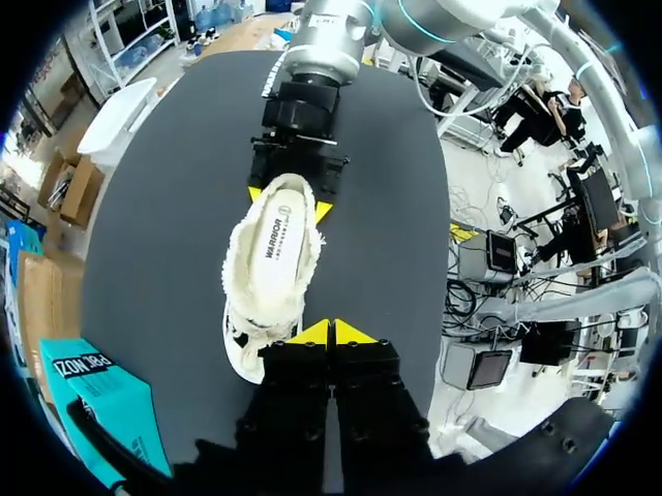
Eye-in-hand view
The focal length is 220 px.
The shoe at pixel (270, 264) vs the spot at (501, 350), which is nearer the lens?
shoe at pixel (270, 264)
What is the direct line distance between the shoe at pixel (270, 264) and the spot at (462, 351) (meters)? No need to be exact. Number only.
1.01
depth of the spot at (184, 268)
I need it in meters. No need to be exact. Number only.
0.26
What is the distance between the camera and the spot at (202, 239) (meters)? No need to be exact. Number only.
0.28
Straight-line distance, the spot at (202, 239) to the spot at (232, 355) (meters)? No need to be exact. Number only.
0.17
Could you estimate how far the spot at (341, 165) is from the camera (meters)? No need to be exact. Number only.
0.27
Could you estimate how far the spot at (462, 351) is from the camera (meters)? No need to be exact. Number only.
0.81
